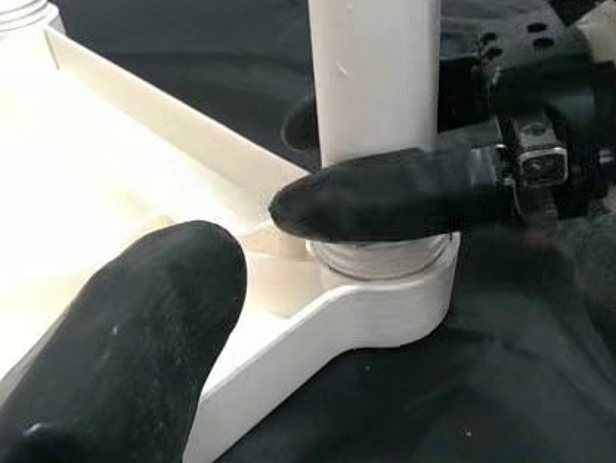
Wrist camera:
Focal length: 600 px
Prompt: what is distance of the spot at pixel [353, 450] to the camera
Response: about 7.5 inches

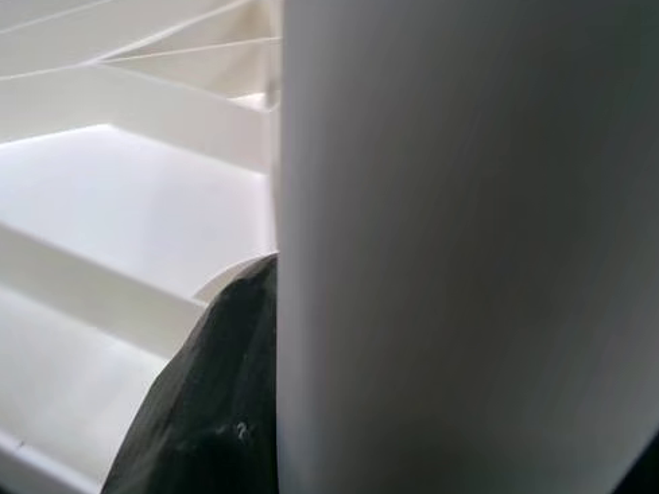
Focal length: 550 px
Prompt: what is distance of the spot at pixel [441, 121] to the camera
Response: about 2.0 inches

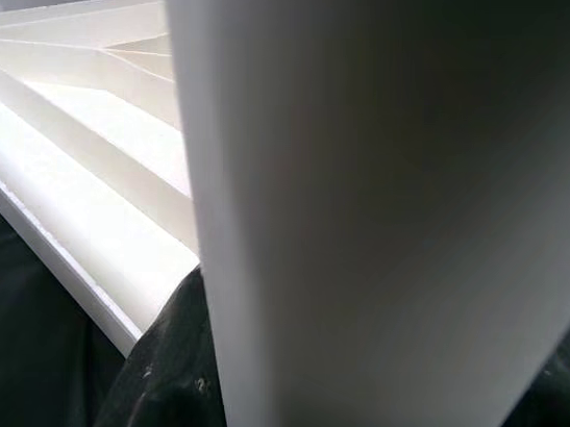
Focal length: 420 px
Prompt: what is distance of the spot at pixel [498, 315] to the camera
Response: about 2.5 inches

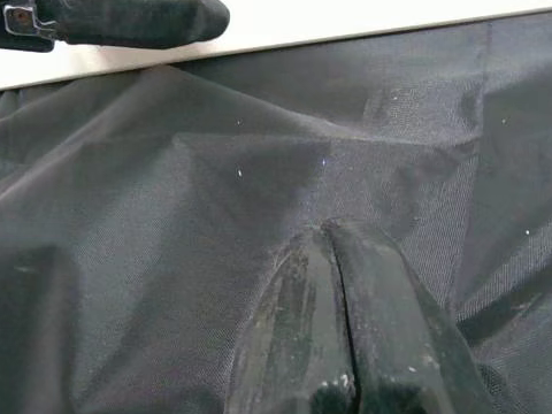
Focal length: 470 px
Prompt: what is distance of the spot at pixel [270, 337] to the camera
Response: about 2.6 inches

